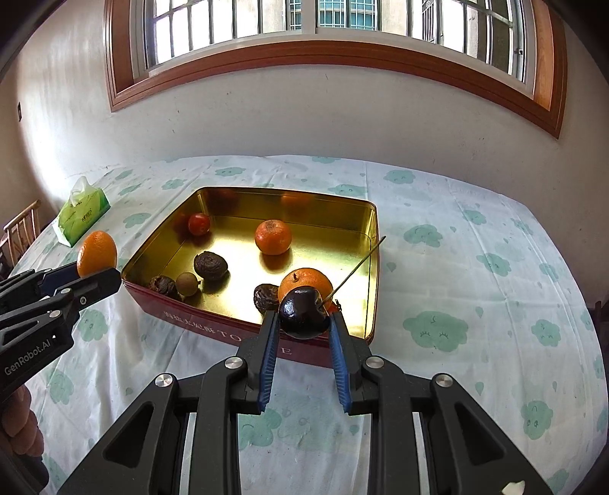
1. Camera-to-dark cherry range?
11.3 cm
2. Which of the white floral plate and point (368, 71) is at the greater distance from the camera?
no white floral plate visible
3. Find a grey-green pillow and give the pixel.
can't see any grey-green pillow
